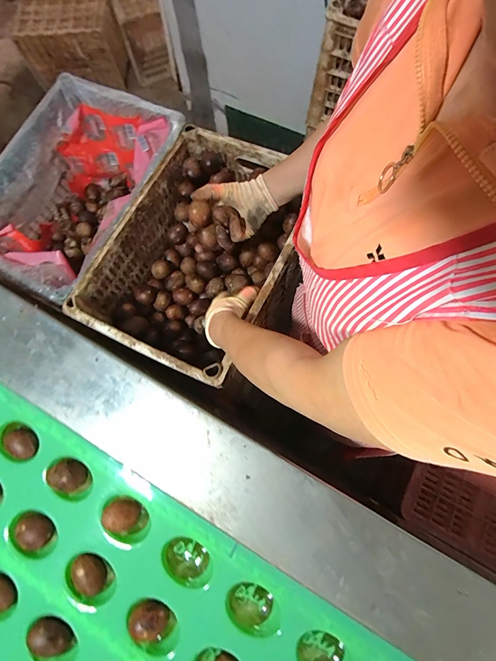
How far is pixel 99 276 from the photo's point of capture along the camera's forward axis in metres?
0.56

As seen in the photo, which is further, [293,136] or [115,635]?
[293,136]

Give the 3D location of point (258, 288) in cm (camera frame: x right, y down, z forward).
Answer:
(1.7, -7.2, 53.5)

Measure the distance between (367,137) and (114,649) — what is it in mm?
610

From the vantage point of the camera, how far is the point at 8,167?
63.3 cm

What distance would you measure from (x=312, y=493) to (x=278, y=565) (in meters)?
0.09

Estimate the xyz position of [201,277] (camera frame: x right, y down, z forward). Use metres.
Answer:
(-0.101, -0.116, 0.684)

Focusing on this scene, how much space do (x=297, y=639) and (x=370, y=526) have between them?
16.2cm

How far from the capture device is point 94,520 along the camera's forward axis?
0.43 meters

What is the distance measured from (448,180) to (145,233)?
0.58 meters

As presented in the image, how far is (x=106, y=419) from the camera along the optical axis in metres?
0.45

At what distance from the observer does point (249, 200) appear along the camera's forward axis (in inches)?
20.30

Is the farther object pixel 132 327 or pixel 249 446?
pixel 132 327

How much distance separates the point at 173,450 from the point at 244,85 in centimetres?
124.8

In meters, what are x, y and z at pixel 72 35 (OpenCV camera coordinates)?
(-0.847, -1.424, 1.512)

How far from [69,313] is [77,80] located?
524 mm

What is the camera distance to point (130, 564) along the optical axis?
0.41 meters

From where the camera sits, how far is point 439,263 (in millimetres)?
156

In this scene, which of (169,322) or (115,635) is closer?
(115,635)

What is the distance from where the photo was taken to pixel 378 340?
0.663ft

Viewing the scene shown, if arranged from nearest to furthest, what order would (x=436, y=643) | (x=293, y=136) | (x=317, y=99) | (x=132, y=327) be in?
1. (x=436, y=643)
2. (x=132, y=327)
3. (x=317, y=99)
4. (x=293, y=136)

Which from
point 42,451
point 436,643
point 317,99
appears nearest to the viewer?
point 436,643

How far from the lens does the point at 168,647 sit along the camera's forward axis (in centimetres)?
38.4
